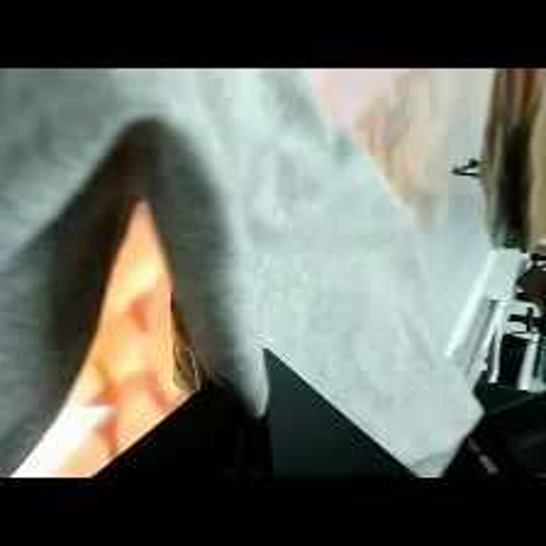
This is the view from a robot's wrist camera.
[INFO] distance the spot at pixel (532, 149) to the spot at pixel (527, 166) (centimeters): 2.3
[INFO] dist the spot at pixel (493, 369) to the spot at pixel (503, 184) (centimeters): 24.7
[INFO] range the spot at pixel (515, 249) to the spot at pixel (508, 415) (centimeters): 31.5
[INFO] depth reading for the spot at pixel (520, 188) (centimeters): 77.4
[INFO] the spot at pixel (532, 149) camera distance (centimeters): 73.3
